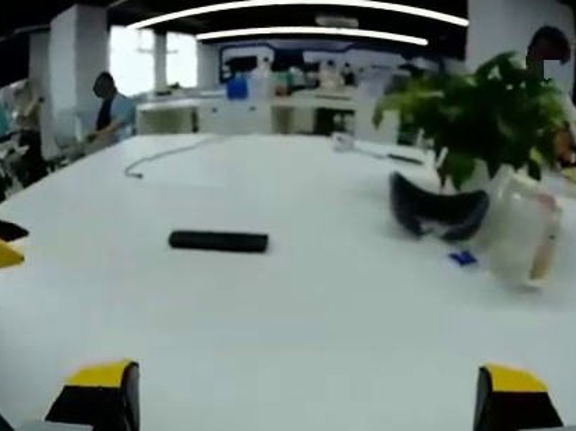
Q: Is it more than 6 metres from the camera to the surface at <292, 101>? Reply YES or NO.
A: NO
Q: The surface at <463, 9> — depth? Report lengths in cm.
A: Roughly 305.0 centimetres from the viewpoint.
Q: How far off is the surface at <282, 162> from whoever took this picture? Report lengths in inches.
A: Somewhere near 31.1 inches.
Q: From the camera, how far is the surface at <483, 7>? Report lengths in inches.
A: Roughly 77.4 inches.
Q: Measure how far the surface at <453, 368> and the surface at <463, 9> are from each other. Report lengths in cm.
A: About 499.6 centimetres apart.
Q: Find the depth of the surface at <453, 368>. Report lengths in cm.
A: Somewhere near 21.9 centimetres.
